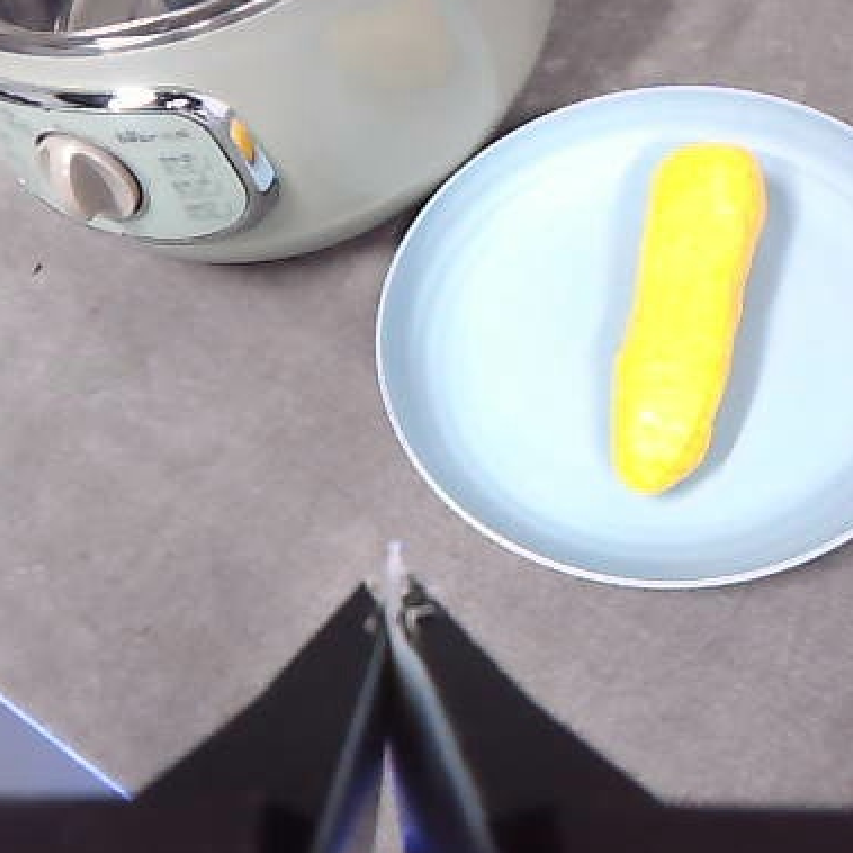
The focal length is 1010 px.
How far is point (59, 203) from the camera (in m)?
0.395
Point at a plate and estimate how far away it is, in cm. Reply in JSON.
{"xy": [487, 356], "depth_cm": 38.3}
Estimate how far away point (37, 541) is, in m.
0.398
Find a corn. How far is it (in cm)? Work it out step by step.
Location: (685, 311)
Endpoints: (649, 493), (720, 142)
Span in pixels = sqrt((720 - 649)^2 + (493 - 142)^2) = 358 px
Physical span: about 12.9 cm
Depth = focal length * physical span / span in pixels = 1010 * 12.9 / 358 = 36.4 cm
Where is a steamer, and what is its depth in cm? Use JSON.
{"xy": [329, 75], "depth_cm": 33.8}
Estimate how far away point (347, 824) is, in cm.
9.6
